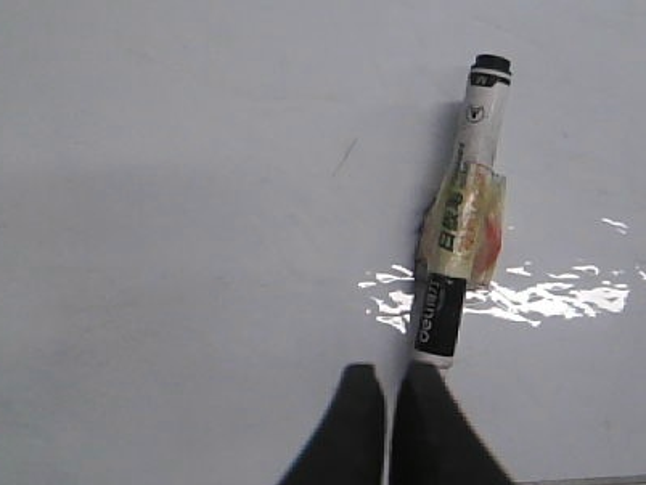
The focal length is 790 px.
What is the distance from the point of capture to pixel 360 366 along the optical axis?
4.30 inches

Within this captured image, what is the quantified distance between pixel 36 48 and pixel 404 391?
9.57 inches

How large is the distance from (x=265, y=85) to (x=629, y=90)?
14.1 centimetres

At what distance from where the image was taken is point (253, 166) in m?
0.298

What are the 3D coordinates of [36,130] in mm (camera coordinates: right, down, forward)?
(-103, -41, 297)

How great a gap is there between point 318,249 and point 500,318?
0.241 feet

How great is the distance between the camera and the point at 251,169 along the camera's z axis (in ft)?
0.977

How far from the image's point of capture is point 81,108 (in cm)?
29.7

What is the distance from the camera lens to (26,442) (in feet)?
0.971

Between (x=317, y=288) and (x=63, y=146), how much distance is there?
0.106m

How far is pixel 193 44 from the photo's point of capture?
298mm

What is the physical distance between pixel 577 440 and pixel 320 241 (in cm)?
12.2

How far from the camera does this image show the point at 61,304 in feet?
0.973

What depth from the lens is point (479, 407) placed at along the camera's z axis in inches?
11.70

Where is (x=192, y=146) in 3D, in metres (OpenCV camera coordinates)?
(-0.048, -0.036, 0.298)

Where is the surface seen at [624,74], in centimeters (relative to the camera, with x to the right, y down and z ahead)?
(11.7, -6.5, 29.9)

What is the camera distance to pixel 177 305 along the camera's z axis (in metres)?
0.297

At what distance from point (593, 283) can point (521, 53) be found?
0.093 m
